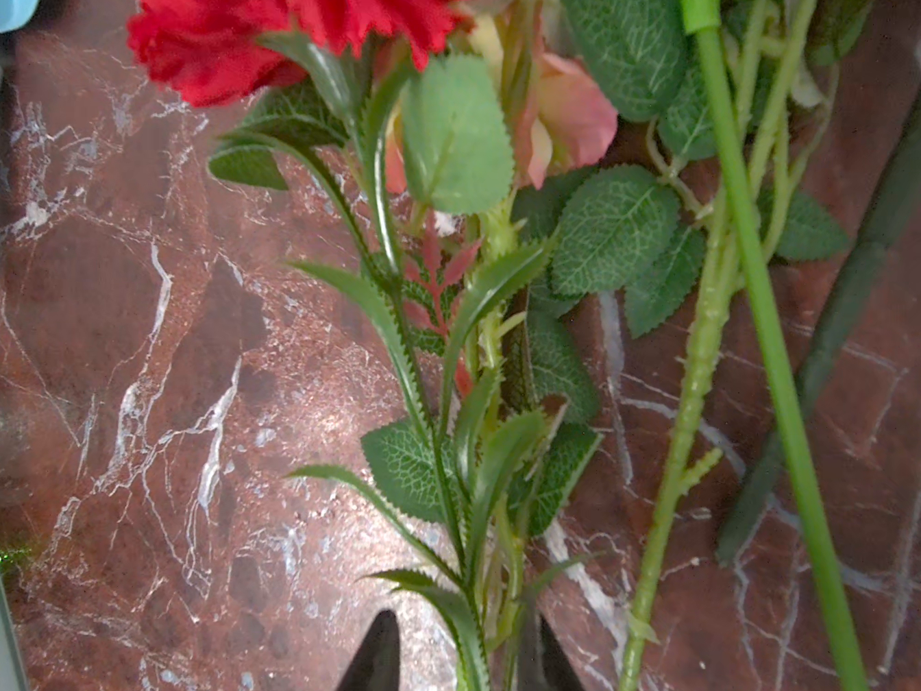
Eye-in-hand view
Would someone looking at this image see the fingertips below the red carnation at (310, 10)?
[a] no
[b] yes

b

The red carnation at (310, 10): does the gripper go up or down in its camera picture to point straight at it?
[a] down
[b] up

b

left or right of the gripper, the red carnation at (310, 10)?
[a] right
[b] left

b

